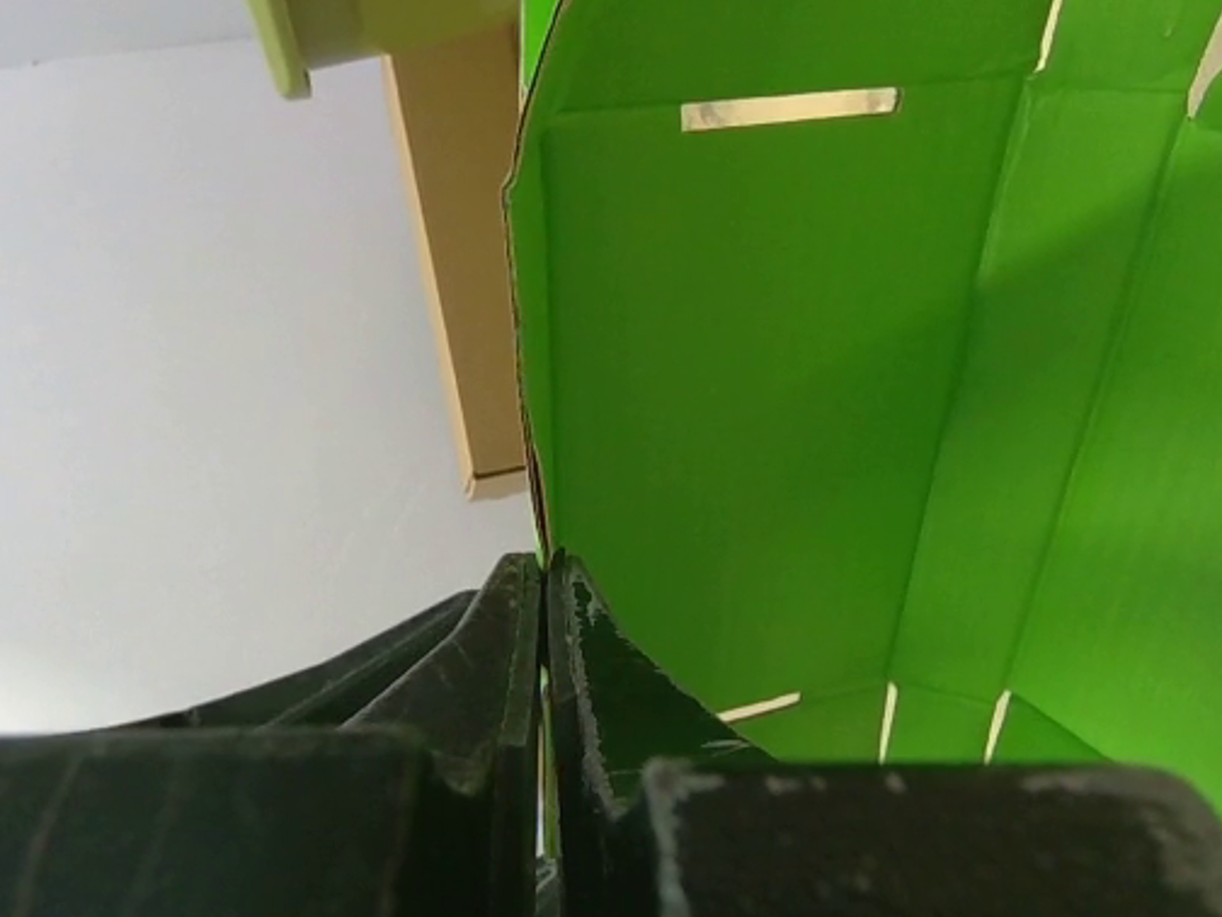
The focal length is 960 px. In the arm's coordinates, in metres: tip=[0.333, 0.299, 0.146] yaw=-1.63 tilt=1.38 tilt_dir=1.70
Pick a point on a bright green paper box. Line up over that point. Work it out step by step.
Bright green paper box: pixel (920, 379)
Going straight down, the gripper lands at: (1166, 464)
Error right in the picture ≈ -0.024 m
Error up in the picture ≈ -0.001 m
Picture right, in the arm's axes = (cos(yaw), sin(yaw)) = (cos(-1.63), sin(-1.63)) = (-0.059, -0.998)
Picture up, in the arm's axes = (-sin(yaw), cos(yaw)) = (0.998, -0.059)
Move = error right * picture right + error up * picture up = -0.024 * (-0.059, -0.998) + (-0.001) * (0.998, -0.059) = (0.000, 0.024) m
Target = tip + move = (0.333, 0.299) + (0.000, 0.024) = (0.333, 0.323) m
Length of the move = sqrt(0.000^2 + 0.024^2) = 0.024 m
Lined up already (within 0.02 m)? 0.024 >= 0.02, so no
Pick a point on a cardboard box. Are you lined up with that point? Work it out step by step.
Cardboard box: pixel (452, 88)
Going straight down, the gripper lands at: (1166, 464)
Error right in the picture ≈ -0.335 m
Error up in the picture ≈ -0.181 m, ignoring height (the point only appears above the landing spot because of the viewpoint)
Picture right, in the arm's axes = (cos(yaw), sin(yaw)) = (cos(-1.63), sin(-1.63)) = (-0.059, -0.998)
Picture up, in the arm's axes = (-sin(yaw), cos(yaw)) = (0.998, -0.059)
Move = error right * picture right + error up * picture up = -0.335 * (-0.059, -0.998) + (-0.181) * (0.998, -0.059) = (-0.161, 0.345) m
Target = tip + move = (0.333, 0.299) + (-0.161, 0.345) = (0.172, 0.644) m
Length of the move = sqrt((-0.161)^2 + 0.345^2) = 0.381 m
Lined up (within 0.02 m)? 0.381 >= 0.02, so no
